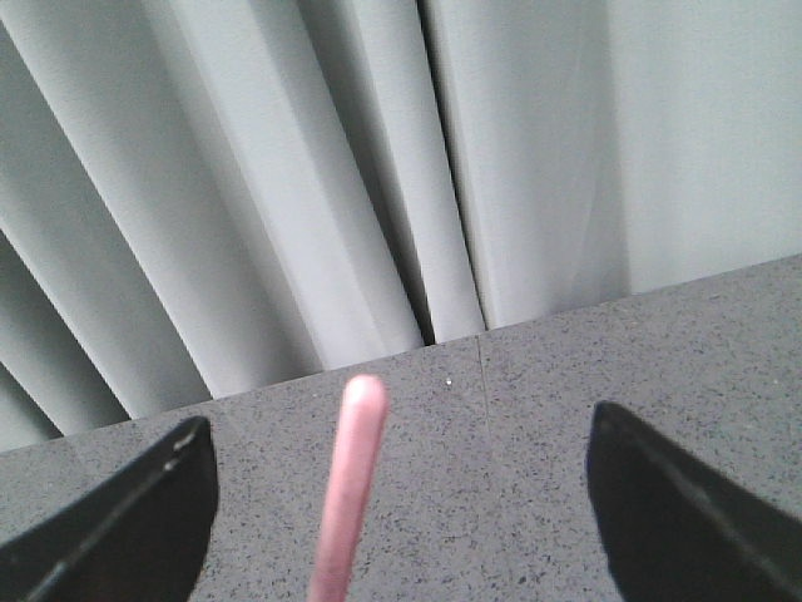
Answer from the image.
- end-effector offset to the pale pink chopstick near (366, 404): left: 0.8cm, up: 1.6cm and back: 0.8cm
